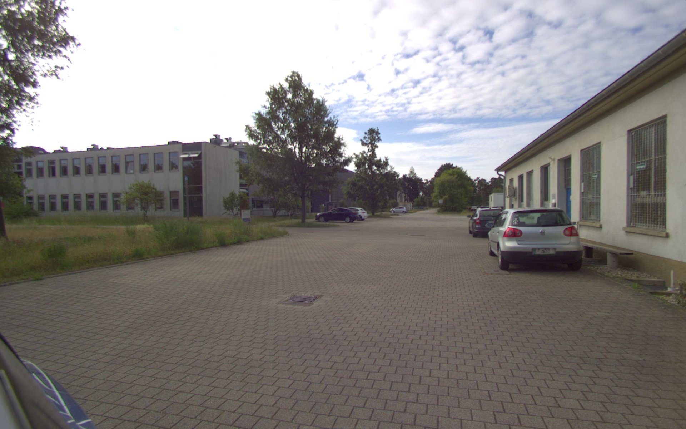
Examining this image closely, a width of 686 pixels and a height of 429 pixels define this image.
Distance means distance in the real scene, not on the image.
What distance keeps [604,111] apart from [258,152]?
21.2 meters

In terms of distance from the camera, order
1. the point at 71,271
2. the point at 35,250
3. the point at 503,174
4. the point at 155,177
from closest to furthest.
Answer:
the point at 71,271 < the point at 35,250 < the point at 503,174 < the point at 155,177

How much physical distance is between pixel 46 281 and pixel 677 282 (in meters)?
12.4

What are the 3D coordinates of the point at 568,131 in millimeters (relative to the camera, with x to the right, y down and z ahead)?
(8125, -2788, 12543)

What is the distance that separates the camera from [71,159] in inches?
1614

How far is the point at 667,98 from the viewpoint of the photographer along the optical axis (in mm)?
6911

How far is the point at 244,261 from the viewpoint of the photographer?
33.9 ft

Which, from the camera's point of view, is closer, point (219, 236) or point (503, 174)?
point (219, 236)

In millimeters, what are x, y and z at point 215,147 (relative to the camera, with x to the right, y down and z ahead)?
(-12802, -6641, 37221)

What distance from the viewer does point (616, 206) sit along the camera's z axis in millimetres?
9109

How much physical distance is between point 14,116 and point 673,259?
68.7ft

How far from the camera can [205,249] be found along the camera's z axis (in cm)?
1271

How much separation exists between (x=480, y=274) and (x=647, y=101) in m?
5.08

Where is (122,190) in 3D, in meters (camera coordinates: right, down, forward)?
(-23.58, -2.39, 38.99)

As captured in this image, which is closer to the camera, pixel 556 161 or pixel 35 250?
pixel 35 250

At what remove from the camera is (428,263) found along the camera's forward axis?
981 centimetres

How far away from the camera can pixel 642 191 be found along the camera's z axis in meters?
8.02

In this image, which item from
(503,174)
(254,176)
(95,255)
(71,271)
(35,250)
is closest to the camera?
(71,271)

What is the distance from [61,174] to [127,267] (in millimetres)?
42465

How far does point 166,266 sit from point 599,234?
12.0 metres

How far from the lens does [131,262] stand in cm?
968

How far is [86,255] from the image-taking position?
9245 millimetres

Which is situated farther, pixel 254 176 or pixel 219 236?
pixel 254 176
